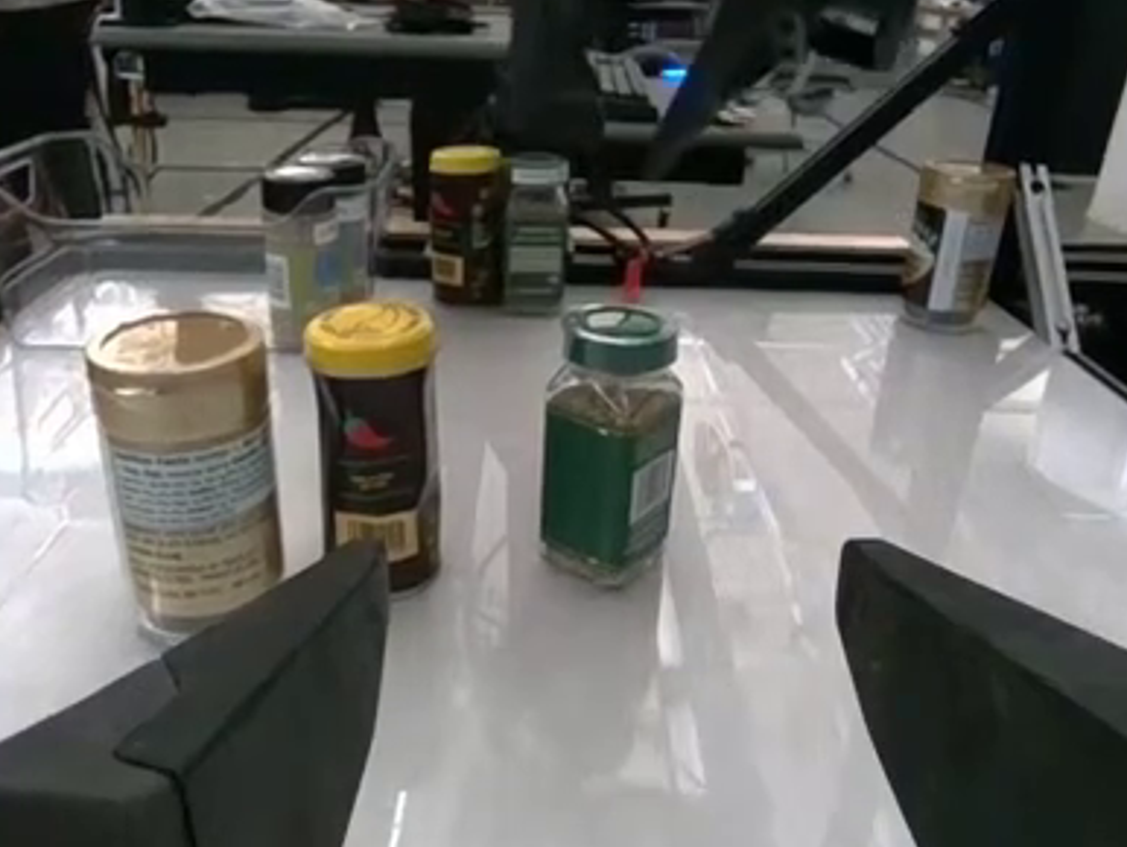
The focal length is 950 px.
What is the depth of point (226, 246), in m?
0.742
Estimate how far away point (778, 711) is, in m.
0.331
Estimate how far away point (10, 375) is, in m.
0.560
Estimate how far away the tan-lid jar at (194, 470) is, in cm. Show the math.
Real span ≈ 5.5 cm
Edges: (110, 486), (274, 456)
Apparent span = √((274 - 110)² + (486 - 456)²) = 167 px
Depth = focal length × real span / apparent span = 950 × 5.5 / 167 = 31.3 cm
